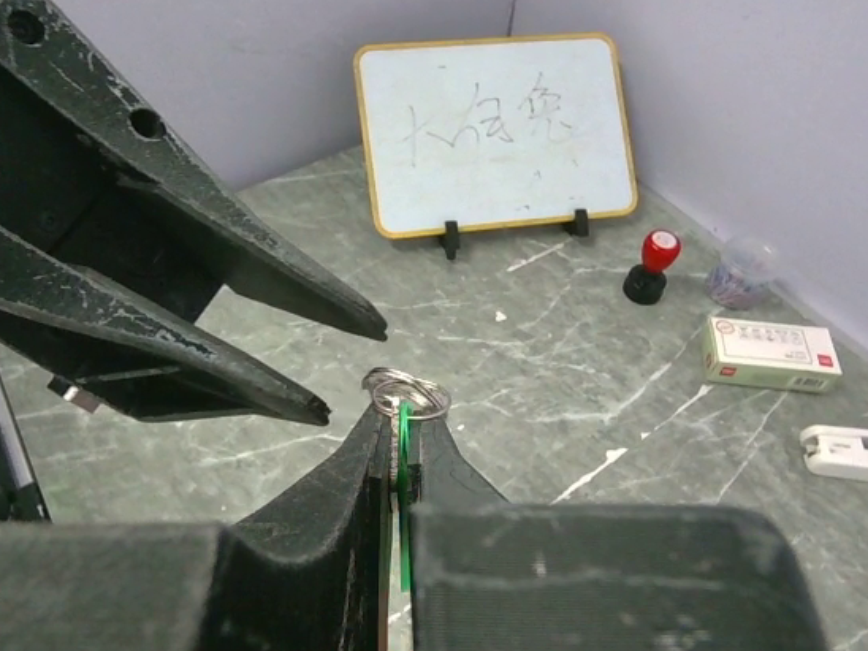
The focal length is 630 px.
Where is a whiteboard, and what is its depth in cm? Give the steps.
Position in the image: (491, 132)
Endpoints: (365, 143), (624, 118)
Apparent span = √((624 - 365)² + (143 - 118)²) = 260 px
Real span ≈ 29.5 cm
Distance from the camera = focal length × real span / apparent span = 630 × 29.5 / 260 = 71.5 cm
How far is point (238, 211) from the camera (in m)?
0.164
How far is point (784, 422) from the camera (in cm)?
57.0
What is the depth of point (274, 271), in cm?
17.0
